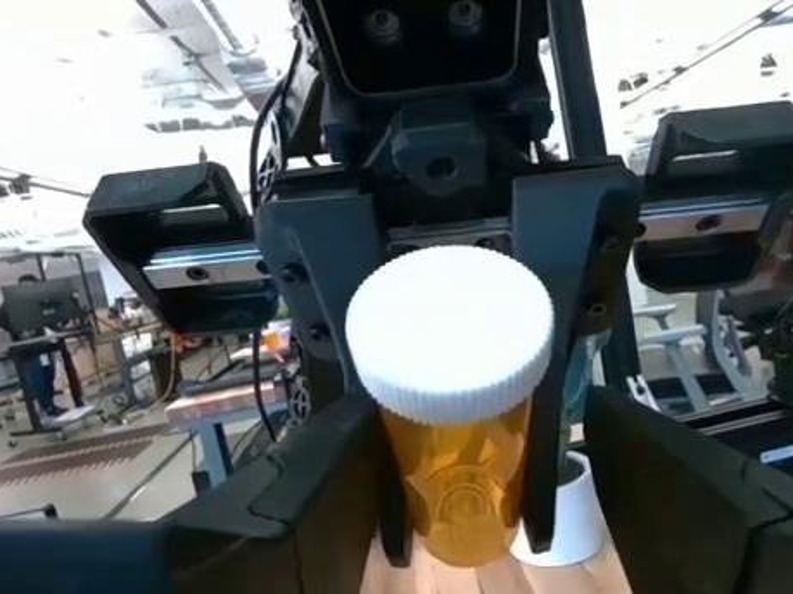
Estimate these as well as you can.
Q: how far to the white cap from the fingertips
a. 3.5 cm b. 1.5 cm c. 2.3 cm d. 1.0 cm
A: a
